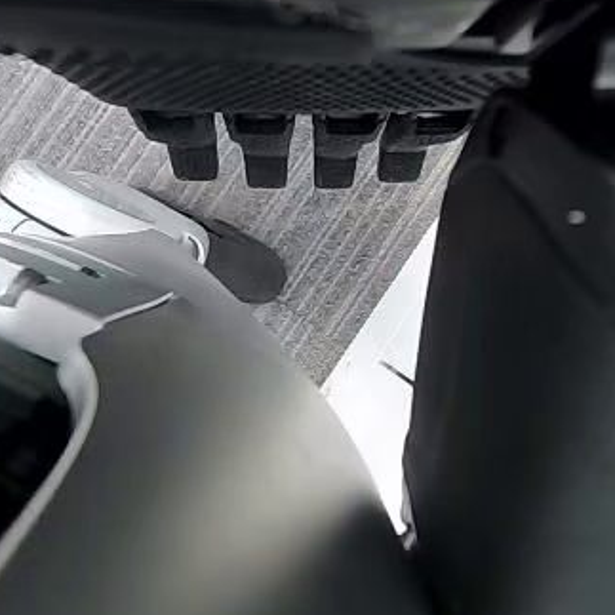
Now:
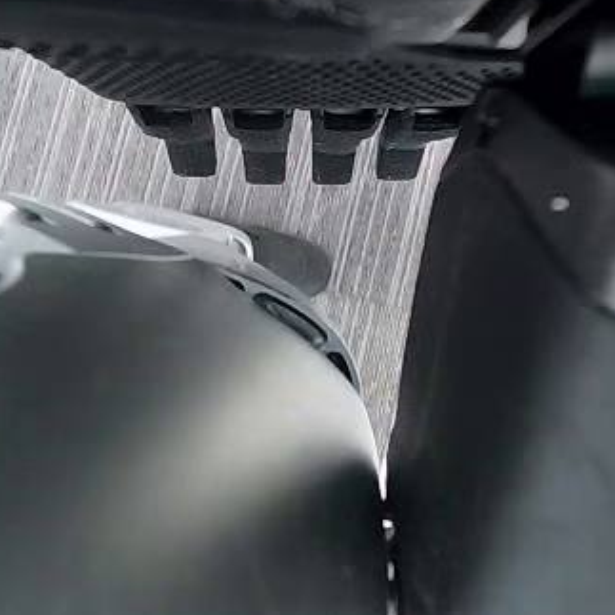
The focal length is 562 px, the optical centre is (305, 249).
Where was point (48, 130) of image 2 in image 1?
hidden
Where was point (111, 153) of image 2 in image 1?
hidden
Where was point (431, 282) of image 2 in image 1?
on the gripper
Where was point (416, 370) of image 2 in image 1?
on the gripper
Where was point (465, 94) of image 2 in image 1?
on the gripper
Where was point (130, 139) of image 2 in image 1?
hidden
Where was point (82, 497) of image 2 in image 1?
out of view
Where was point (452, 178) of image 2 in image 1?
on the gripper
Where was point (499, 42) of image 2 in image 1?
on the gripper
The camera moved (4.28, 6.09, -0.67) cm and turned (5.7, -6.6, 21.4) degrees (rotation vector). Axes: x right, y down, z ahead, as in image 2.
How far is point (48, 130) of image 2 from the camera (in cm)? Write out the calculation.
Match in image 1: hidden, so can't triangulate
Estimated depth ~ 57.5 cm
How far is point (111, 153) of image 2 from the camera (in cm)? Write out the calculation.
Match in image 1: hidden, so can't triangulate
Estimated depth ~ 58.0 cm
